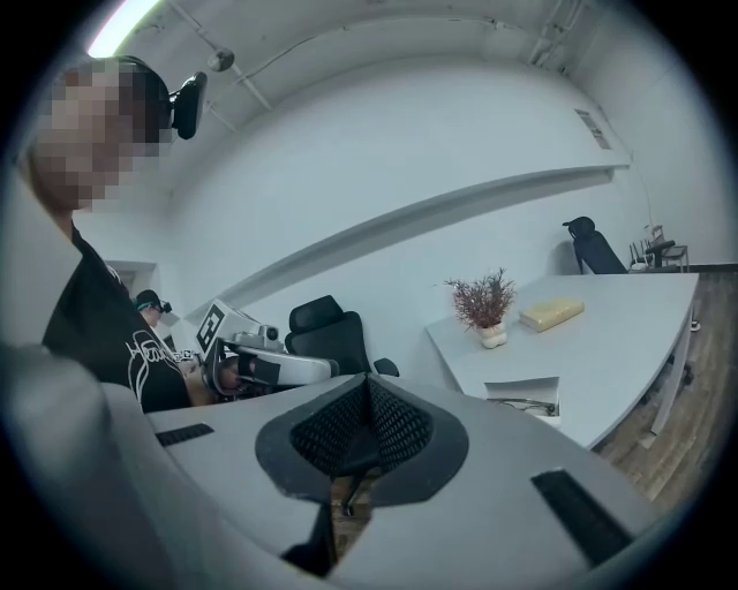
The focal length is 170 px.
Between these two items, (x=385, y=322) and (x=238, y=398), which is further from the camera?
(x=385, y=322)

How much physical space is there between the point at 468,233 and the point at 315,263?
3.569ft

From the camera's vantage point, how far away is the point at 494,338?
0.517 metres

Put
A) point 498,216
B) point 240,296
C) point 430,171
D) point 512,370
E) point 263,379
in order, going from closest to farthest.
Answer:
point 263,379
point 512,370
point 430,171
point 498,216
point 240,296

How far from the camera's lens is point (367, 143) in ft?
3.150

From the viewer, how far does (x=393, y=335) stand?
1.149 meters

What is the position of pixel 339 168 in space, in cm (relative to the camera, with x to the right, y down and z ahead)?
(-18.7, -81.3, 99.5)

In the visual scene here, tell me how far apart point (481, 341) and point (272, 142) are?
1934 mm

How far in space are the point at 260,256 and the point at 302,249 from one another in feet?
1.153

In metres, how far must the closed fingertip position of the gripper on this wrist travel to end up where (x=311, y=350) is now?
1.097

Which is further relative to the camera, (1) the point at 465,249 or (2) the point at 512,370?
(1) the point at 465,249

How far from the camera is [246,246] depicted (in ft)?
3.686

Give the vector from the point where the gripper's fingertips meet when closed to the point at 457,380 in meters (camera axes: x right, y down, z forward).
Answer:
(0.275, 0.214, 0.352)

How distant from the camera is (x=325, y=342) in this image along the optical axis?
3.585 ft

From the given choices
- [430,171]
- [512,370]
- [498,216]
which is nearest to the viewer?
[512,370]

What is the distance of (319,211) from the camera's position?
1027 millimetres

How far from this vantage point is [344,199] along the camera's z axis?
1.000 metres

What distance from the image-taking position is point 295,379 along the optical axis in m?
0.145

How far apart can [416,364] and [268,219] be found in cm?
146.7

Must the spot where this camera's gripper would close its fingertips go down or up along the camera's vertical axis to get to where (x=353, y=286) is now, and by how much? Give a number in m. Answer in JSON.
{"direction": "up", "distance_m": 0.095}

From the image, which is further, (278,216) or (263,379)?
(278,216)

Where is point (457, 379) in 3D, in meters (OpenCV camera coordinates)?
(0.270, 0.265, 0.463)

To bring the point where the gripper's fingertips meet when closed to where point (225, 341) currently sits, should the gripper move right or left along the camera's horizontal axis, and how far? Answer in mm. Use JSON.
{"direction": "left", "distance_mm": 149}

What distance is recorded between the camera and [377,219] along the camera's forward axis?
1018 mm

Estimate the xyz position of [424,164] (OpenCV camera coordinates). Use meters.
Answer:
(0.355, -0.804, 0.916)

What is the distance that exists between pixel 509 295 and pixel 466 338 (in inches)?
11.02

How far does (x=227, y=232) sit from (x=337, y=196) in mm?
965
